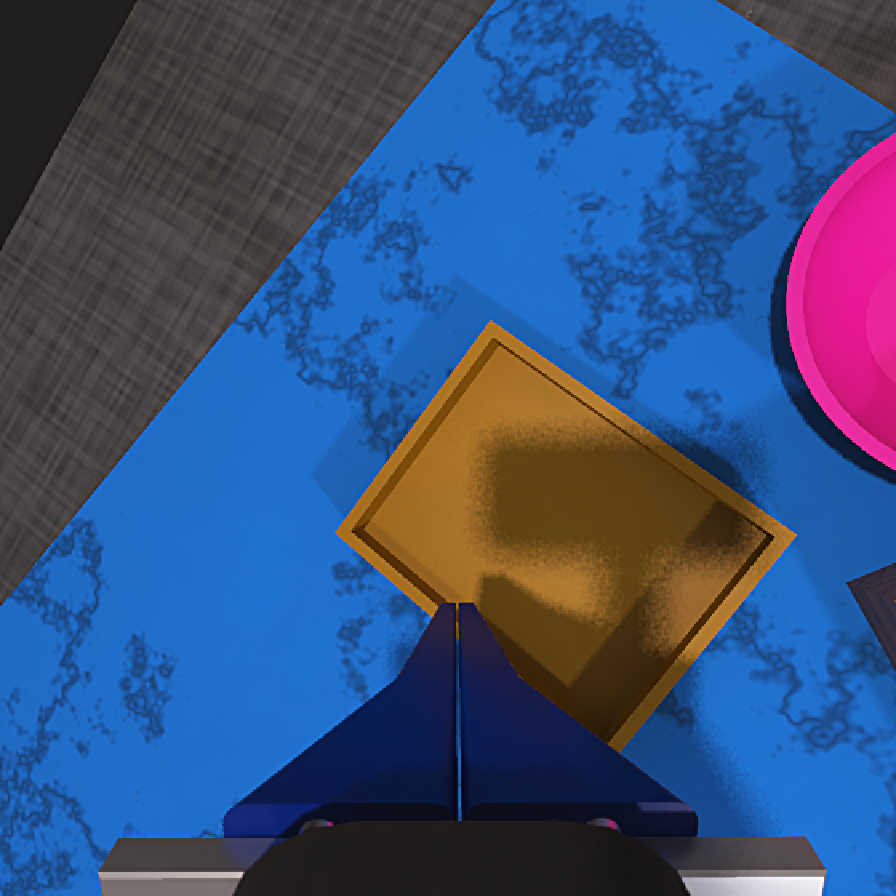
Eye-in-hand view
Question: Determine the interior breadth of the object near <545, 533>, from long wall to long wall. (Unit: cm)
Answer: 8.8 centimetres

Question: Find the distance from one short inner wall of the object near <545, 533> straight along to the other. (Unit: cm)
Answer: 11.3 centimetres

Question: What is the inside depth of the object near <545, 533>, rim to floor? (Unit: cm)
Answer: 1.3 centimetres

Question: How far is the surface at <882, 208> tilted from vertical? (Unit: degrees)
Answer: 46 deg

